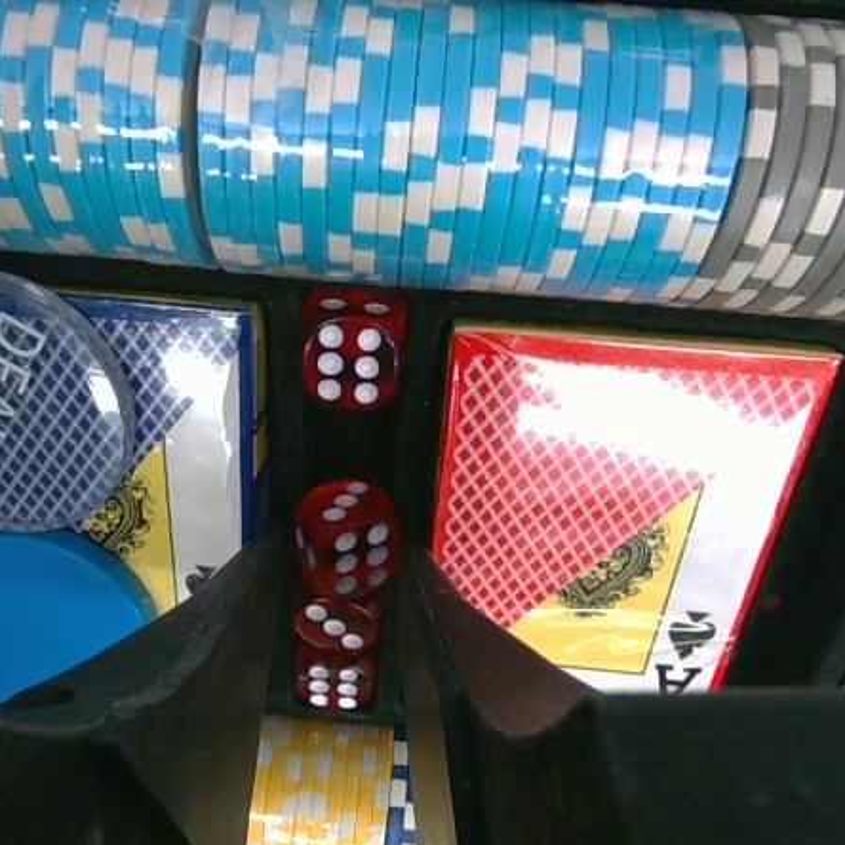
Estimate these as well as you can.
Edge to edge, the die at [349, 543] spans two centimetres.
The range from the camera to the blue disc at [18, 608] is fifteen centimetres.
